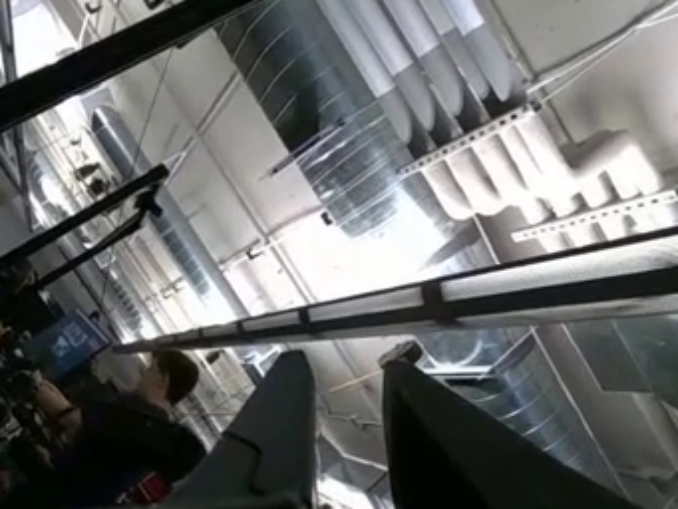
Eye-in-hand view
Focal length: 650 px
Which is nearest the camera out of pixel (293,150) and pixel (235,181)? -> pixel (293,150)
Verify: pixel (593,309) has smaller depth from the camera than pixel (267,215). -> Yes.
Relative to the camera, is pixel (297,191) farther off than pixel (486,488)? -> Yes.
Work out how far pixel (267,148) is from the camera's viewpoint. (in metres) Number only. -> 3.63
